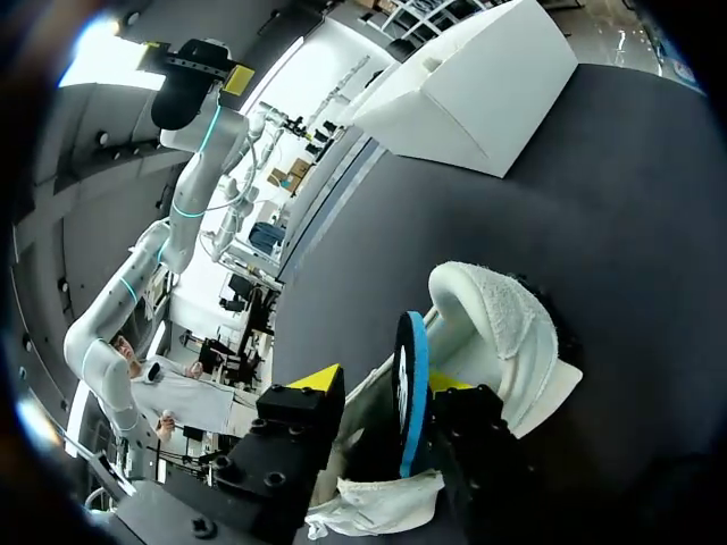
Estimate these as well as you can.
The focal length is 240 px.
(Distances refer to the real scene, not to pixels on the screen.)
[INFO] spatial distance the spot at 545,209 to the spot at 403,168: 34.6 centimetres
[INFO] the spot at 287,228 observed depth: 162.2 centimetres
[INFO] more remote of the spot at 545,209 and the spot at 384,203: the spot at 384,203
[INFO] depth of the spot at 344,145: 136.2 centimetres
